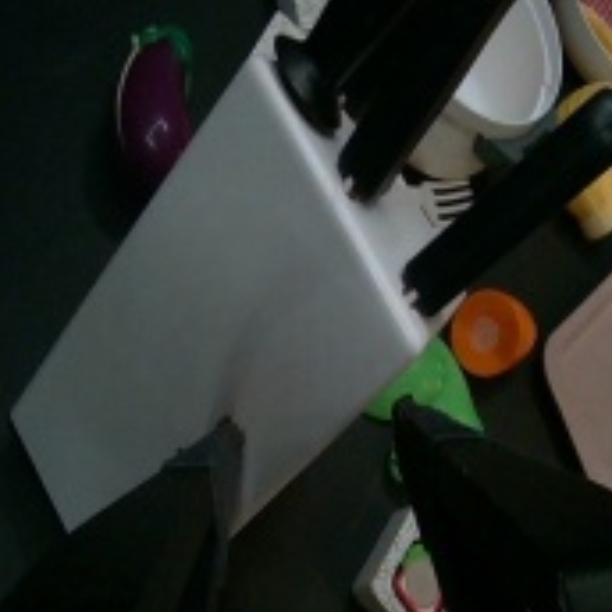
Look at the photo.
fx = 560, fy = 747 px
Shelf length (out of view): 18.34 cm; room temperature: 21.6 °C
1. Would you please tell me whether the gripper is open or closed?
It is open.
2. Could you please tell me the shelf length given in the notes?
18.34 cm
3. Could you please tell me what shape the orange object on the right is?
Round, like a small cup.
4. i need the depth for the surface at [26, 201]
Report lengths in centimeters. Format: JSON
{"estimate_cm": 25.6}
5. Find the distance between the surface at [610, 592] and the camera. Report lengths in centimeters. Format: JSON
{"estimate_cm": 7.0}
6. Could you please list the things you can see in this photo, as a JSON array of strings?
["white knife block with black-handled utensils", "purple toy eggplant", "white bowl", "orange round object", "green object", "yellow object", "pale pink object with rounded corners", "dark gripper fingers"]
